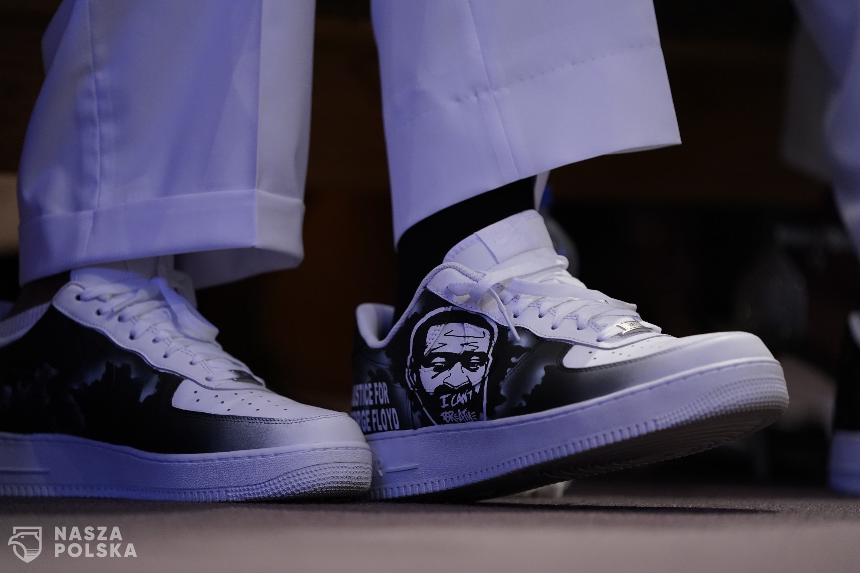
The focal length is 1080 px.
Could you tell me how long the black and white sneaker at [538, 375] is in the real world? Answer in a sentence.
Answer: From one end to the other, the black and white sneaker at [538, 375] is roughly 294mm.
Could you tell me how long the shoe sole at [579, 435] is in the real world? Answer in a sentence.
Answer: From one end to the other, the shoe sole at [579, 435] is roughly 276mm.
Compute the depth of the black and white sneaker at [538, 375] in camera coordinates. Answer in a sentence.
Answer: The black and white sneaker at [538, 375] sits 730mm from the camera.
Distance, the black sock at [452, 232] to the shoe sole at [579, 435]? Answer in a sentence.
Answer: The distance from the black sock at [452, 232] to the shoe sole at [579, 435] is 195mm.
